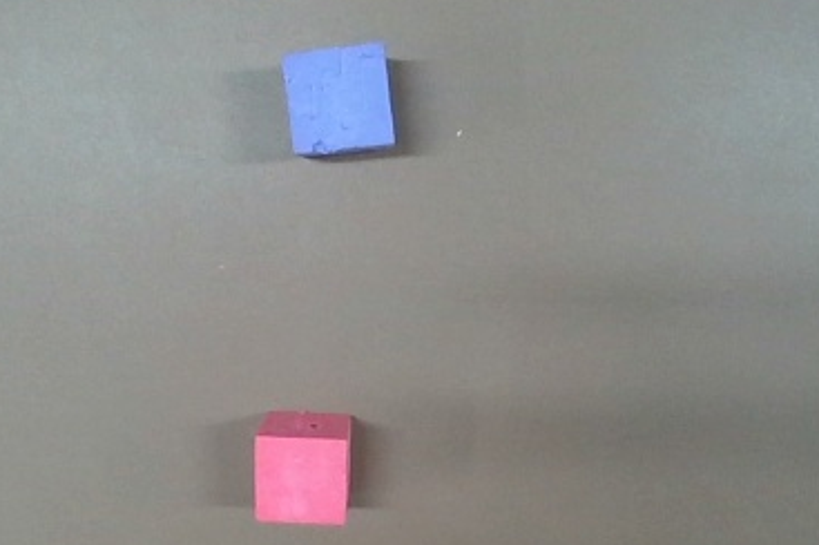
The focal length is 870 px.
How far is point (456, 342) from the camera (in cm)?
60.3
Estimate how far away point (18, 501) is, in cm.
63.3
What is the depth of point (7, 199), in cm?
58.7
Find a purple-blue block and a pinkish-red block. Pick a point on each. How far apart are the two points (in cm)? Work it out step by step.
Purple-blue block: at (338, 85), depth ≈ 51.3 cm
Pinkish-red block: at (304, 447), depth ≈ 56.3 cm
Offset across the image ≈ 22.0 cm
Depth offset = 56.3 − 51.3 = 5.0 cm
Distance = √(offset across the image² + depth offset²) = √(22.0² + 5.0²) = 22.6 cm
